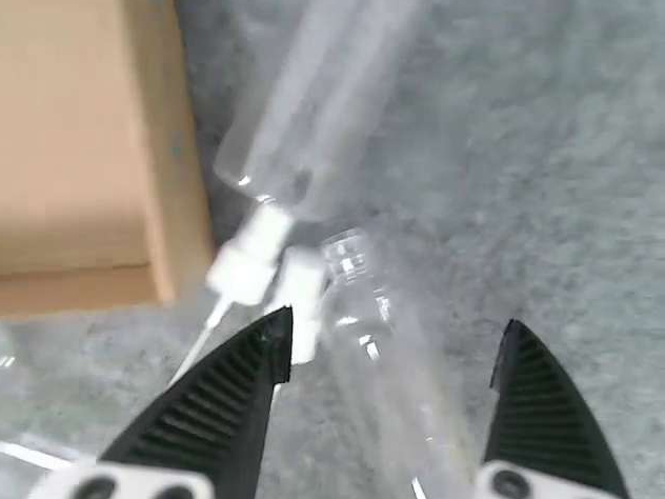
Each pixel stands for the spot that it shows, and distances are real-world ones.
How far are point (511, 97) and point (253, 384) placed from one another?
140 mm

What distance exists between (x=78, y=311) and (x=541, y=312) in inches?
6.98

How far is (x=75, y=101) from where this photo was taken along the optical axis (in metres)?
0.18

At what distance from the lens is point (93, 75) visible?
17.4 cm

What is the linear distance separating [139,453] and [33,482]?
199mm

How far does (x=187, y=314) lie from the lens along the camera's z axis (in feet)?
0.66

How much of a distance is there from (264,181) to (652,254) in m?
0.16

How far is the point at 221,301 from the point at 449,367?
102 mm

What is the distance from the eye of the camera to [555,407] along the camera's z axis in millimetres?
93

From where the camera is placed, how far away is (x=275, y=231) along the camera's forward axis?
0.18 meters

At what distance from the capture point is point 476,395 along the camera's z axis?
0.691 feet

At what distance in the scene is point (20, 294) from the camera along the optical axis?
177 mm

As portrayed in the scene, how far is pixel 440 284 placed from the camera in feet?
0.65

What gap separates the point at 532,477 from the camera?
0.07 meters

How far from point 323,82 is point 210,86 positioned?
0.04 metres

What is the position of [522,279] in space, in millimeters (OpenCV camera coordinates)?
(77, 12, 196)

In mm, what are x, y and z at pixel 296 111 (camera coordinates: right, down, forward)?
(-14, -52, 179)

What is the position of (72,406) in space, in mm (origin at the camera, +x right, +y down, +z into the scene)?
(-117, 71, 215)
